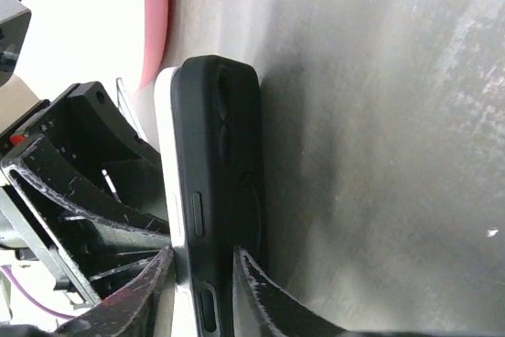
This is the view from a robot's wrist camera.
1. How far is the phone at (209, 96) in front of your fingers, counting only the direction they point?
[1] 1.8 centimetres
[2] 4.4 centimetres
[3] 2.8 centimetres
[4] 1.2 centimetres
[3] 2.8 centimetres
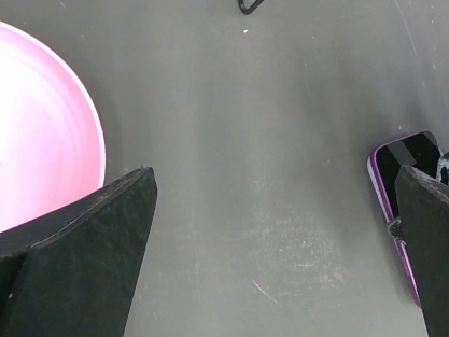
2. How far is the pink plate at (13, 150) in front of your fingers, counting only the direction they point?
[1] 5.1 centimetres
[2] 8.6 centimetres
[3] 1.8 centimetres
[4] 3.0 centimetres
[2] 8.6 centimetres
